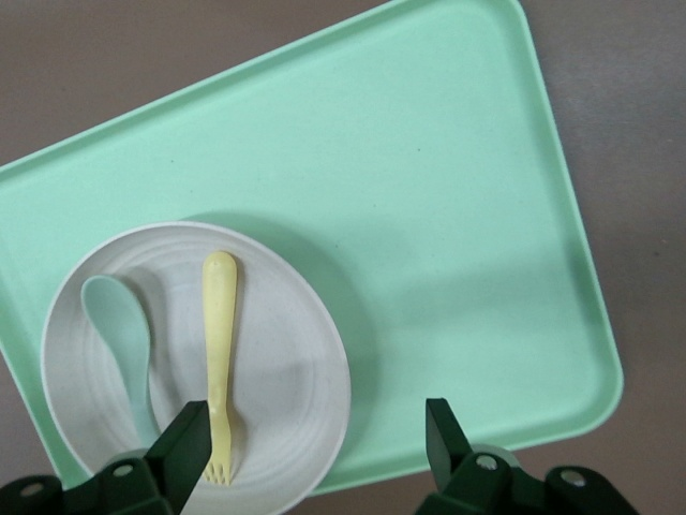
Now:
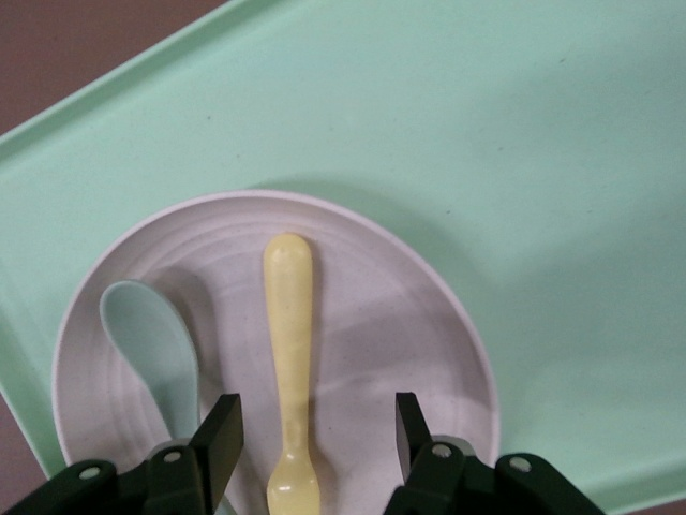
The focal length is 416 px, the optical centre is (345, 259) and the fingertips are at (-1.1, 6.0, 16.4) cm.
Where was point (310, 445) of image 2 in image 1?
[227, 404]
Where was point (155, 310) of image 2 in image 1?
[122, 298]
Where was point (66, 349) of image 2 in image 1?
[53, 321]
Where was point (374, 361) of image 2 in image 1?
[277, 346]
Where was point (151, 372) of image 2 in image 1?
[116, 343]
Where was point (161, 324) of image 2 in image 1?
[125, 309]
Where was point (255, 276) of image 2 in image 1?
[197, 279]
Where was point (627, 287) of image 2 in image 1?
[456, 309]
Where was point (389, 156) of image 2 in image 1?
[297, 202]
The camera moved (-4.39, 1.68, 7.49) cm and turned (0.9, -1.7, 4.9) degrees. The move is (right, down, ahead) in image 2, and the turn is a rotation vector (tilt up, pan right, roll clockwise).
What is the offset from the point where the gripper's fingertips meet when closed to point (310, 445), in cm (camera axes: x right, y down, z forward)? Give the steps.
Match in image 1: (227, 404)
Lens distortion: small
Corrected for the turn = (227, 404) rotated by (-0.9, 1.7, -4.9) degrees = (253, 419)
Disparity in x = 253 − 310 = -57 px
Pixels from centre = 253 − 345 = -92 px
Depth = (focal length × move right − pixels from centre × move ahead) / disparity = (416 × (-4.39) − (-92) × 7.49) / (-57) = (-1826.24 − (-689.08)) / (-57) = -1137.16 / (-57) = 20.0 cm
Right of the camera = (x − centre x) × depth / focal length = (310 − 345) × 20.0 / 416 = -1.7 cm
Down from the camera = (y − centre y) × depth / focal length = (445 − 259) × 20.0 / 416 = 8.9 cm
From the fingertips = (right, down, depth) − fingertips = (-1.7, 8.9, 20.0) − (-1.1, 6.0, 16.4) = (-0.6, 2.9, 3.6) cm
Is that point where the fingertips would close? no
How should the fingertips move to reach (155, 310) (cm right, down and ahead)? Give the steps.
Match in image 1: (122, 298)
Lens distortion: small, but the shift is too small to rely on once the turn is undone
Estimated depth ≈ 18.5 cm
Right of the camera = (x − centre x) × depth / focal length = (155 − 345) × 18.5 / 416 = -8.4 cm
Down from the camera = (y − centre y) × depth / focal length = (310 − 259) × 18.5 / 416 = 2.3 cm
From the fingertips = (right, down, depth) − fingertips = (-8.4, 2.3, 18.5) − (-1.1, 6.0, 16.4) = (-7.3, -3.7, 2.1) cm
Is that point where the fingertips would close? no
